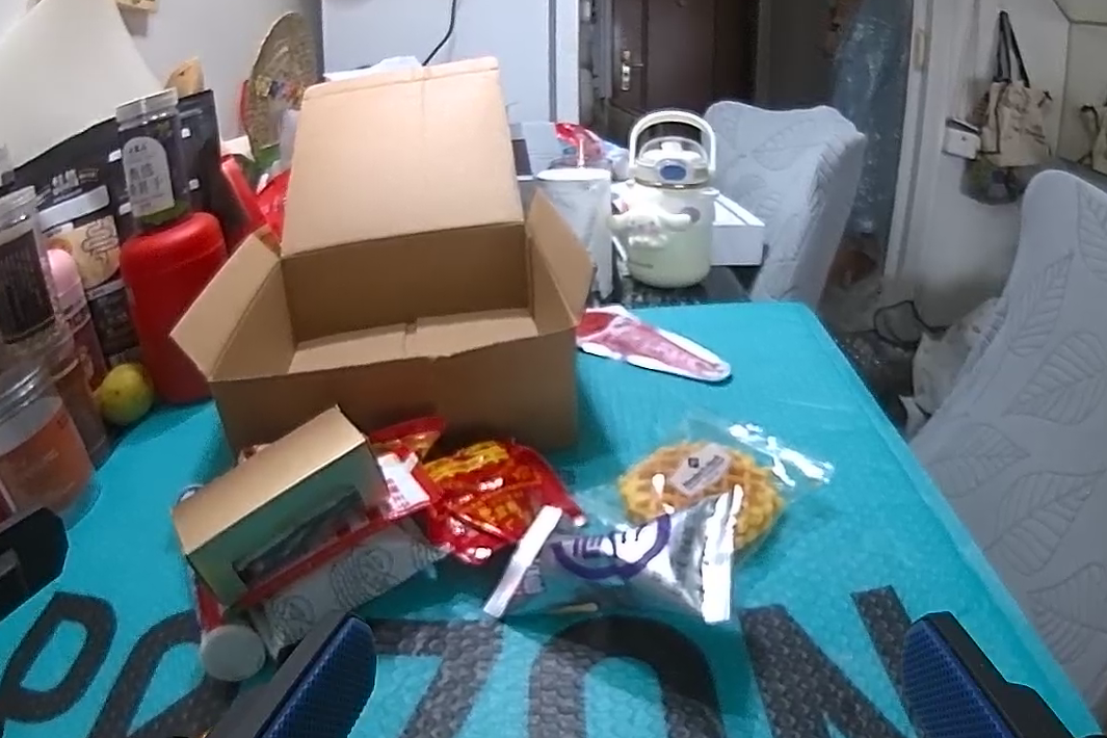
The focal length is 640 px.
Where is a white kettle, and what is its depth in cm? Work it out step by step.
Position in the image: (666, 215)
Edge pixels: (621, 195), (714, 202)
Span in the image = √((714 − 621)² + (202 − 195)²) = 93 px
Physical span ≈ 9.8 cm
Distance = focal length × physical span / span in the image = 640 × 9.8 / 93 = 67.4 cm
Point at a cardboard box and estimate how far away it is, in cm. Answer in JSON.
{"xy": [251, 516], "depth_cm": 23.4}
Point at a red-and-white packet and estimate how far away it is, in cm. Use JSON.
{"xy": [609, 333], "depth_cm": 54.5}
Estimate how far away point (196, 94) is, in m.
0.440
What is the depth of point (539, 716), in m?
0.249
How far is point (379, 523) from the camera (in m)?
0.278
